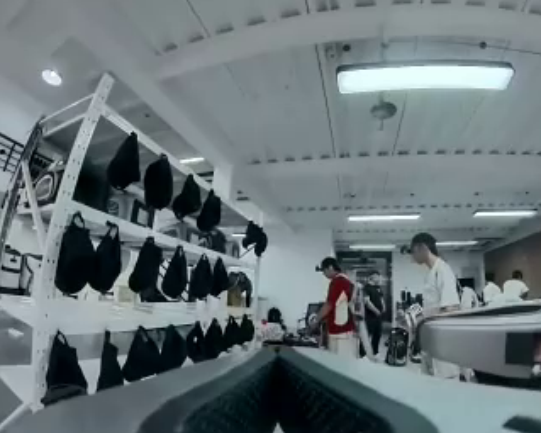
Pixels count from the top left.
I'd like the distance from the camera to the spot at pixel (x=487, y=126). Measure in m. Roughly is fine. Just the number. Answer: 2.2
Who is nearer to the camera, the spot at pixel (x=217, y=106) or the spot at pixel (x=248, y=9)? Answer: spot at pixel (x=248, y=9)
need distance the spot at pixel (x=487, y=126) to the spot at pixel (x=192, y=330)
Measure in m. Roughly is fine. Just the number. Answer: 3.4
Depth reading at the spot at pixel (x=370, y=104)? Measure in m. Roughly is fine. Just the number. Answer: 2.3
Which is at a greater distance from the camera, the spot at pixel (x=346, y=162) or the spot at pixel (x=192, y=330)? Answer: spot at pixel (x=346, y=162)
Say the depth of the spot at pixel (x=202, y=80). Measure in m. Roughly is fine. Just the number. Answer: 2.1
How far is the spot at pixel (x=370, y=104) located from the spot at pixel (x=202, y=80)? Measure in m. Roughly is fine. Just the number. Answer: 1.6
